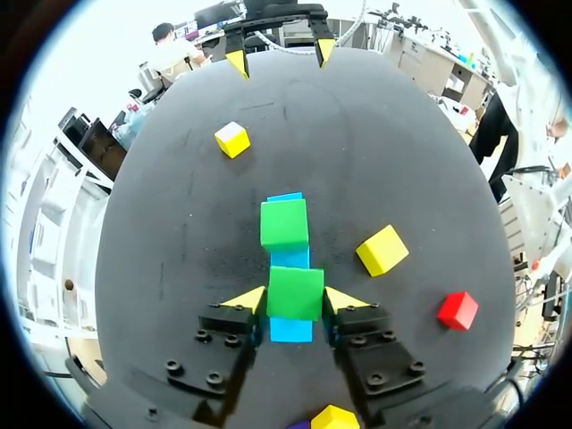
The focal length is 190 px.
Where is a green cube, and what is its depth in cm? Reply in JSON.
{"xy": [295, 288], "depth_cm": 10.4}
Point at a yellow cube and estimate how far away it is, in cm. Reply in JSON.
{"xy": [384, 249], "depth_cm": 13.7}
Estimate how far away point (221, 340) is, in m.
0.061
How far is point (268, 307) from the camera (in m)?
0.102
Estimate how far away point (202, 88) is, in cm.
32.5
